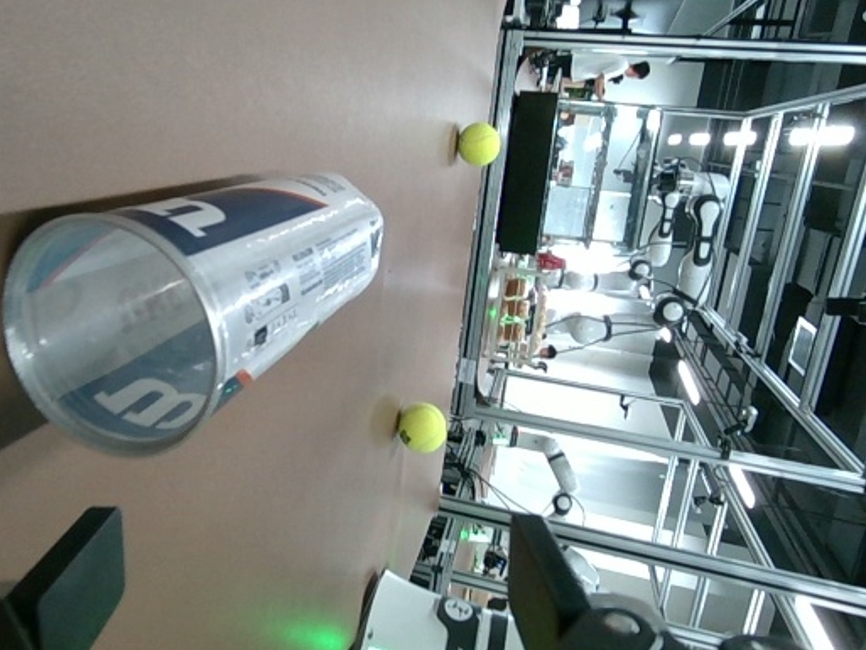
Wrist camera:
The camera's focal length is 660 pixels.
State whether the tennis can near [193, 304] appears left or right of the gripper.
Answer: left
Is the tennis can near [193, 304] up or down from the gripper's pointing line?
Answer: up
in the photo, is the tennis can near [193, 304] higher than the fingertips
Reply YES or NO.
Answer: YES
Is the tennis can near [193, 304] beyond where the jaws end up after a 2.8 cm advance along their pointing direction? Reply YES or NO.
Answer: YES
